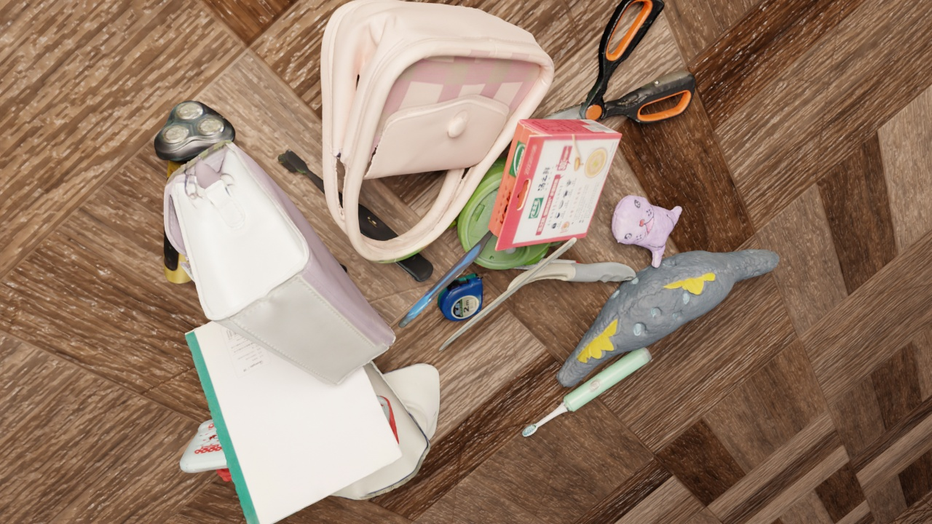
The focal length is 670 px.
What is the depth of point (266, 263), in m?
0.51
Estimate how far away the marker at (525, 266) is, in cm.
80.4
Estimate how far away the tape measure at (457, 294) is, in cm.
78.0
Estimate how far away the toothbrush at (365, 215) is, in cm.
66.7
